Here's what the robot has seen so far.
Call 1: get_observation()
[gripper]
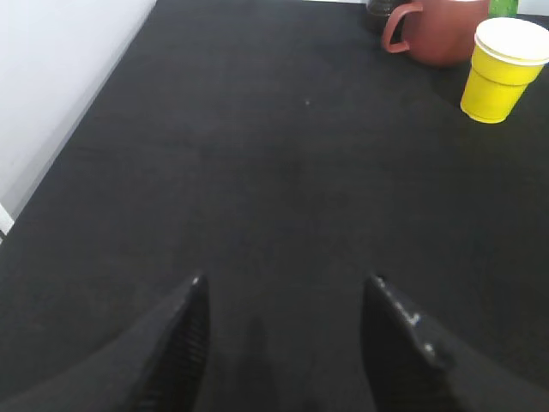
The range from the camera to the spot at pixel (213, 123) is 43 centimetres.
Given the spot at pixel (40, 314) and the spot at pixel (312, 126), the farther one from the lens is the spot at pixel (312, 126).
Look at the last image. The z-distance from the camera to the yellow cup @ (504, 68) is 39 centimetres.
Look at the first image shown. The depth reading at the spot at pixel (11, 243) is 33 centimetres.
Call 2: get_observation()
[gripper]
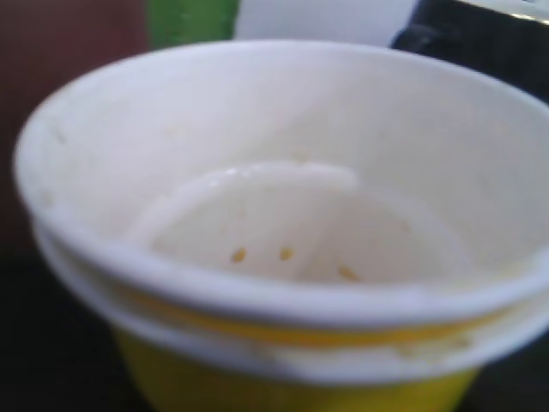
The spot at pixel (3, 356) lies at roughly 10 centimetres from the camera.
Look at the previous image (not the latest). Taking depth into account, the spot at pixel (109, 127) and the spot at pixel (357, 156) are 25 centimetres apart.
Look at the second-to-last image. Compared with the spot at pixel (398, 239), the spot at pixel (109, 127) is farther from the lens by 9 centimetres.
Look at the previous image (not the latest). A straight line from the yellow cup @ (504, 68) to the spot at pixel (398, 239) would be 19 centimetres long.
